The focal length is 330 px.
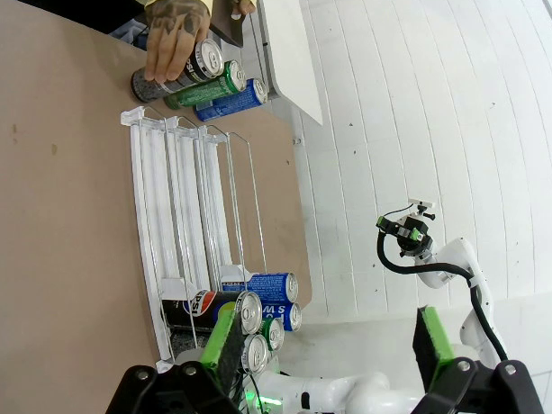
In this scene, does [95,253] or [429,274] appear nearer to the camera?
[95,253]

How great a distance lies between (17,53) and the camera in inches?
10.19

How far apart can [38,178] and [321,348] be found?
2.03 m

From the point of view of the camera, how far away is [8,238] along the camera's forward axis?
0.822 ft

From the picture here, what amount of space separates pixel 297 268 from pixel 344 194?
43.37 inches

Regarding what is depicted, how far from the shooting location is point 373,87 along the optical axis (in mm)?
1872

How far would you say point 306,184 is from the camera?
2.05 metres

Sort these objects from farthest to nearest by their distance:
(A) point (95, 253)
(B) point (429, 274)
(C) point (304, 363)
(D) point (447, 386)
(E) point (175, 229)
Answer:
1. (C) point (304, 363)
2. (B) point (429, 274)
3. (E) point (175, 229)
4. (A) point (95, 253)
5. (D) point (447, 386)

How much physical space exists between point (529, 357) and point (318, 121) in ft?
6.39

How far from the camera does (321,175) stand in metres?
2.01

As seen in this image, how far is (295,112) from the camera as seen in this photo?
2.06 m

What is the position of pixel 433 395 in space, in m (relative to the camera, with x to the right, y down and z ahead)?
(0.043, 0.052, 0.072)

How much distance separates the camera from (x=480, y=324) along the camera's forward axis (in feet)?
2.36

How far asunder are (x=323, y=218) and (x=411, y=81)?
101.9cm

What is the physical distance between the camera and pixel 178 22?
34.0 cm

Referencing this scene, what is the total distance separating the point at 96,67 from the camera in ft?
1.23

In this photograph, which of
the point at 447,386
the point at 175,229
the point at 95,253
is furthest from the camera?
the point at 175,229

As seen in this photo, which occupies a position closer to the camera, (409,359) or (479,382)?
(479,382)

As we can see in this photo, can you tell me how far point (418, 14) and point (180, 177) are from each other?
2.05m

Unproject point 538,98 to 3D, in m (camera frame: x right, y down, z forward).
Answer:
(1.620, -0.686, 1.481)

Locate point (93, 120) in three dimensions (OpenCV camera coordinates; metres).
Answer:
(-0.236, -0.113, 0.368)

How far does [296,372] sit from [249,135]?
1.86 m

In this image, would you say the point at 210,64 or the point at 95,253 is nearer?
the point at 95,253
